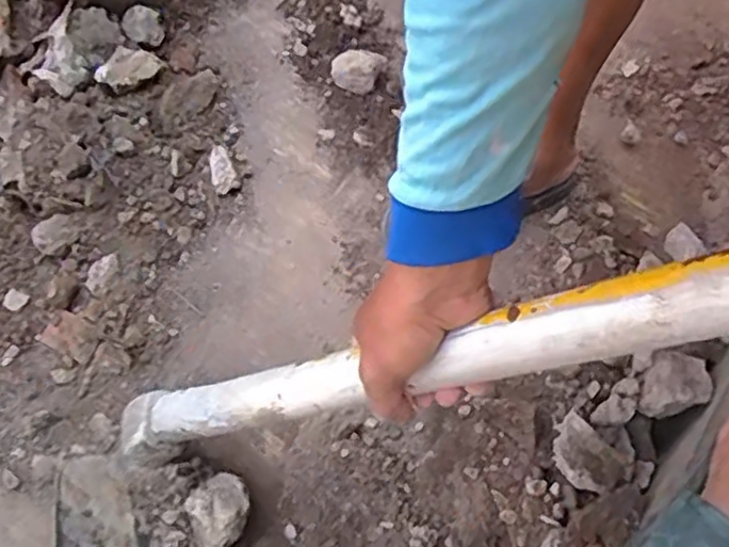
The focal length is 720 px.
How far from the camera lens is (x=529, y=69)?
13.56 inches

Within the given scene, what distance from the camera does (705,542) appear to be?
0.592 meters

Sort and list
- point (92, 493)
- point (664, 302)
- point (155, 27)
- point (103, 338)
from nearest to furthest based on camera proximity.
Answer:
point (664, 302)
point (92, 493)
point (103, 338)
point (155, 27)

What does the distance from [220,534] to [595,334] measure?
40.3cm

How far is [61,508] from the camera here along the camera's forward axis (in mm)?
595

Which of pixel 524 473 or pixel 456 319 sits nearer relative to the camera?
pixel 456 319

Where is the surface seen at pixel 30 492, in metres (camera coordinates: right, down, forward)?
(-0.327, 0.214, 0.699)

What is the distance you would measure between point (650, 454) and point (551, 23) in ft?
1.891

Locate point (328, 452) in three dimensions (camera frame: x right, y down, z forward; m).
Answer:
(-0.036, 0.181, 0.729)

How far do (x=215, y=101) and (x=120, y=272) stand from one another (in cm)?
28.8

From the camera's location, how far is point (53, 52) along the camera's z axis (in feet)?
2.980

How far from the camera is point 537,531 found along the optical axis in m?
0.696

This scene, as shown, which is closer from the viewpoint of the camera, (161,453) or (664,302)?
(664,302)

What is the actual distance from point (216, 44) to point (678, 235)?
685 mm

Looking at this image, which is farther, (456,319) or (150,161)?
(150,161)

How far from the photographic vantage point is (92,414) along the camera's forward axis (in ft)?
2.441

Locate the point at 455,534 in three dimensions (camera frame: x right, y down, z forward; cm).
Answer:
(8.7, 25.1, 69.6)

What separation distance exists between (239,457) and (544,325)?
43.0 centimetres

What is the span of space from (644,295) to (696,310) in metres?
0.026

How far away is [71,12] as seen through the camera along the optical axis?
928mm

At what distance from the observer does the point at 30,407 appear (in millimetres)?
738

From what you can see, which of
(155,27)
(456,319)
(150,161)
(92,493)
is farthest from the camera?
(155,27)

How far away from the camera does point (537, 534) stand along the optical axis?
2.283 feet
